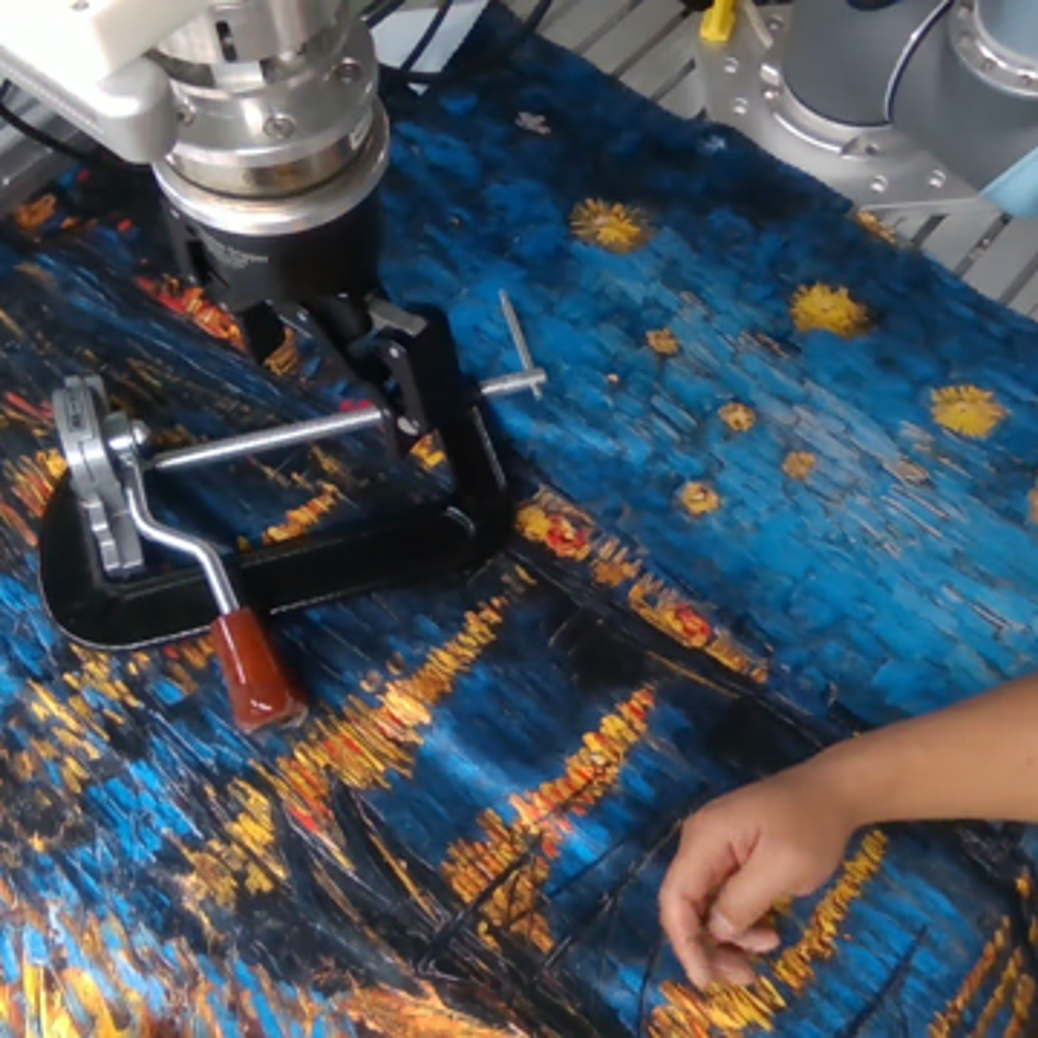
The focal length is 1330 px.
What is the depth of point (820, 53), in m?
0.954
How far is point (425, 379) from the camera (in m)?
0.556
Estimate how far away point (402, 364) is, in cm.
54.5
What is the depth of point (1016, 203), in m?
0.889
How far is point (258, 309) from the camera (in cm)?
63.1
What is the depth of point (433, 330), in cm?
54.4
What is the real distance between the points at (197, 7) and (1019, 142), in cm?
61.1
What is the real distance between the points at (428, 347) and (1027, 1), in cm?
46.2
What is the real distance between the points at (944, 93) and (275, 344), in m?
0.494
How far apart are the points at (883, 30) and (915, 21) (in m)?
0.022
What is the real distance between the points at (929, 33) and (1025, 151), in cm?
10.5
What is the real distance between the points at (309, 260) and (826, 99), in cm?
58.6
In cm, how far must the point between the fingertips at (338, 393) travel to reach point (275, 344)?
4.4
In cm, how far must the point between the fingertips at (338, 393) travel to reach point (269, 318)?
4.9
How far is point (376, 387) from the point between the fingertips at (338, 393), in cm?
7.2
